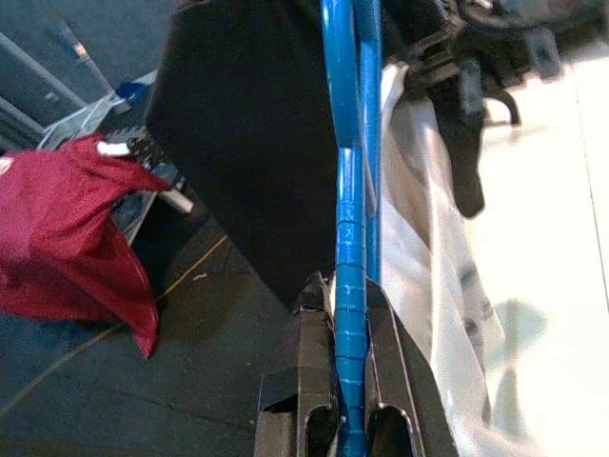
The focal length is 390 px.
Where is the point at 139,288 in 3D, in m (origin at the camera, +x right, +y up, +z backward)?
(-0.515, -0.193, -1.171)

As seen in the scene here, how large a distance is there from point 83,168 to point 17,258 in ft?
1.08

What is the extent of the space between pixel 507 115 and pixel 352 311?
1.12m

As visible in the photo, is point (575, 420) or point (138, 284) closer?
point (575, 420)

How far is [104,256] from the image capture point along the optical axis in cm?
109.4

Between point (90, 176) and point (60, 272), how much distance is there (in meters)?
0.30

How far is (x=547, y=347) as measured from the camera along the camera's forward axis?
71.9 cm

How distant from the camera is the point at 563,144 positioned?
893mm

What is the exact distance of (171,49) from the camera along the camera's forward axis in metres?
0.33

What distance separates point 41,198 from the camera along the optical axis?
1.16 meters

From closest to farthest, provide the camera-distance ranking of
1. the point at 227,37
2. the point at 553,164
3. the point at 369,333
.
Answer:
1. the point at 369,333
2. the point at 227,37
3. the point at 553,164

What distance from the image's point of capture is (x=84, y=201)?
111.3cm

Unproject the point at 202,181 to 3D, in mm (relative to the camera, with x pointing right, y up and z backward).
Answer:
(-115, 48, -417)

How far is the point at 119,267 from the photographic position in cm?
112.2

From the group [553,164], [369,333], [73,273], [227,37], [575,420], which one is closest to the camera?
[369,333]

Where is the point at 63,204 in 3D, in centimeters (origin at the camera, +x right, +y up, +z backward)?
(-71.7, 6.1, -111.9)

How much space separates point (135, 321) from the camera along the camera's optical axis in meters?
1.19

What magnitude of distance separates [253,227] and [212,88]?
171 mm

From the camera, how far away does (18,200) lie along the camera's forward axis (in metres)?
1.21

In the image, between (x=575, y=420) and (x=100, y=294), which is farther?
(x=100, y=294)

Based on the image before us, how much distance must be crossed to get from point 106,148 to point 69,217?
23.8 centimetres

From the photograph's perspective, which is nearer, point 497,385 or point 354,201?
point 354,201

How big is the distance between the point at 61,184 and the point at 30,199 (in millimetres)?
118
